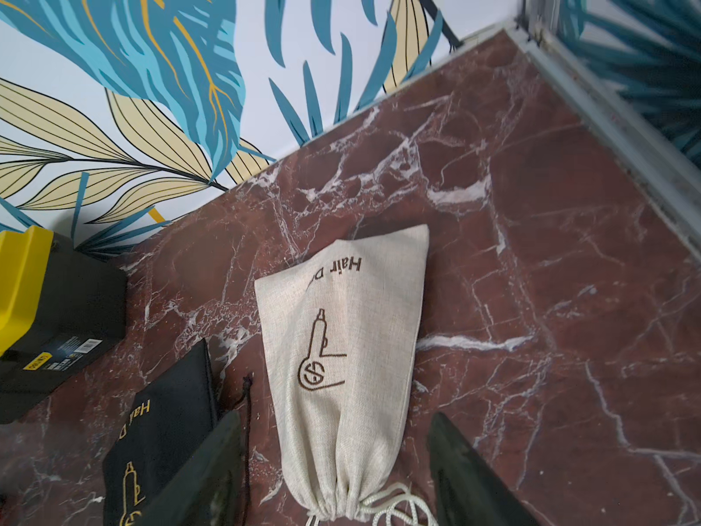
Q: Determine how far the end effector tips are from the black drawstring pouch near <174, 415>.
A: Around 0.302 m to the black drawstring pouch near <174, 415>.
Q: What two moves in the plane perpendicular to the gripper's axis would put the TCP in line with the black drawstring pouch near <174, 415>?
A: The alignment correction needed for the black drawstring pouch near <174, 415> in the gripper frame is 0.173 m to the left and 0.196 m down.
